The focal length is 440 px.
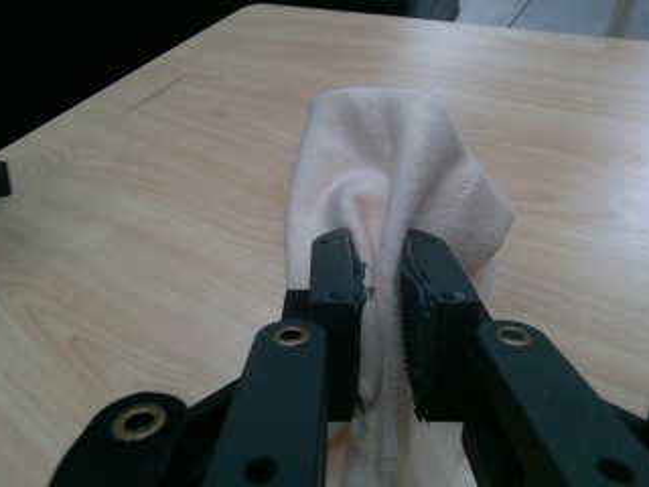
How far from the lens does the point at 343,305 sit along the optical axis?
0.250ft

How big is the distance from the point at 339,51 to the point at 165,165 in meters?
0.227

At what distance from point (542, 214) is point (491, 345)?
0.753ft

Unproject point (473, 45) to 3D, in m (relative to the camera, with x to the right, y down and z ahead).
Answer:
(0.149, -0.198, 0.434)

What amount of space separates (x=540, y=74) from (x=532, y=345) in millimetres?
388

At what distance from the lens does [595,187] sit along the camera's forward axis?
10.84 inches

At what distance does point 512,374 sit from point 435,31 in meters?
0.486

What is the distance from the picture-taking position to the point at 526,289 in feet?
0.762

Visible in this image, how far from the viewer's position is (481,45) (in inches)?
16.99

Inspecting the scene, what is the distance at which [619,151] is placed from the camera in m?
0.295

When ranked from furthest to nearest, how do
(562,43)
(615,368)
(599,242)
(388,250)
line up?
1. (562,43)
2. (599,242)
3. (615,368)
4. (388,250)

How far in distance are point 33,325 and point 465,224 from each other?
265 millimetres

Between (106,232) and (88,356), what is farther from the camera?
(106,232)

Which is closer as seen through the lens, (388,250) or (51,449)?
(388,250)

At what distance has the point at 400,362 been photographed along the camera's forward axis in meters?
0.090

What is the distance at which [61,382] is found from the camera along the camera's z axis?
238 millimetres

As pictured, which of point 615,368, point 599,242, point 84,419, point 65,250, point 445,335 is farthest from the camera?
point 65,250

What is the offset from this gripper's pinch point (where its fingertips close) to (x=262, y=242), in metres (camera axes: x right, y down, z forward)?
(-0.053, -0.007, 0.176)

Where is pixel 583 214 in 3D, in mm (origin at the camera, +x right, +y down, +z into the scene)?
(157, -18, 261)

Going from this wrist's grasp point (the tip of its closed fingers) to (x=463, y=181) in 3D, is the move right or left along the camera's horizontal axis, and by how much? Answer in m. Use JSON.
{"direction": "right", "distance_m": 0.026}

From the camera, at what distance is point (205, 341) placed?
241 mm

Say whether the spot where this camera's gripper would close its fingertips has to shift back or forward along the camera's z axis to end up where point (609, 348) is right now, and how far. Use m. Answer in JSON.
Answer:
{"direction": "forward", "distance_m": 0.091}

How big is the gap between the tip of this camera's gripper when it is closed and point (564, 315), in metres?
0.154

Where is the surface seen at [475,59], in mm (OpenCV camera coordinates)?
(144, -175, 414)

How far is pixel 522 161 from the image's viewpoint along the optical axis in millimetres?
304

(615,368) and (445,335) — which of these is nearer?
(445,335)

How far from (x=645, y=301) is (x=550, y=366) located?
7.95 inches
